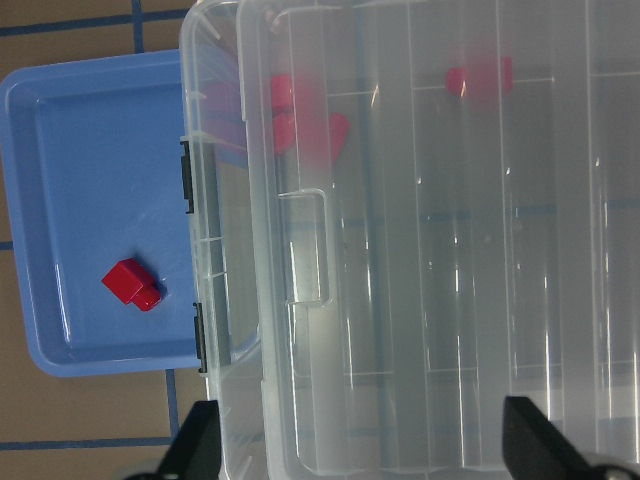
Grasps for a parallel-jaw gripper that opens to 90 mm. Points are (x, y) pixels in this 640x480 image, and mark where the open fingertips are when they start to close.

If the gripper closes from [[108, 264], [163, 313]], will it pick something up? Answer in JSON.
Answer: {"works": true}

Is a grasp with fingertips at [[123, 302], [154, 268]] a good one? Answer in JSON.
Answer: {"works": true}

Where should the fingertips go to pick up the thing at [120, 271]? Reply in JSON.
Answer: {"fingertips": [[129, 249], [143, 317]]}

